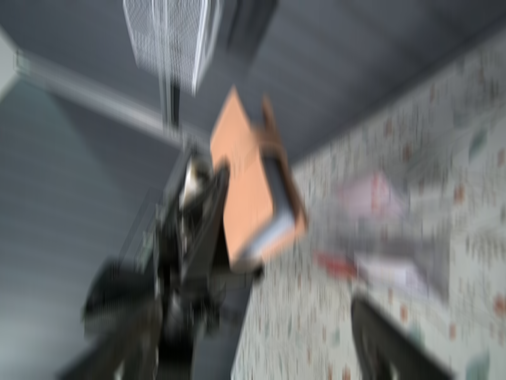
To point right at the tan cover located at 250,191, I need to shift 0.3 cm left and 2.6 cm up.
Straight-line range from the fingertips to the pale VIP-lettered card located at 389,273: 24.8 cm.
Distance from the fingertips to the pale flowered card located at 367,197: 22.6 cm.
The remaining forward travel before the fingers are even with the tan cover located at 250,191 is 5.4 cm.
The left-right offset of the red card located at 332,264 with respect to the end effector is 13.3 cm right.
